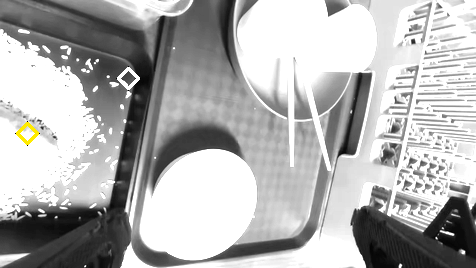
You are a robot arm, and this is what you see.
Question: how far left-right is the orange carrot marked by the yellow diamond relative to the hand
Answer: Just about 7 inches to the left.

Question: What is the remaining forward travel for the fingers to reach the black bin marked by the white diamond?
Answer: Roughly 7 inches ahead of the tips.

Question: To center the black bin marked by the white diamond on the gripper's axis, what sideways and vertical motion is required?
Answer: About 4 inches to the left and 1 inch up.

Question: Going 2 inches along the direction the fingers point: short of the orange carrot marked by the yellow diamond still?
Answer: Yes.

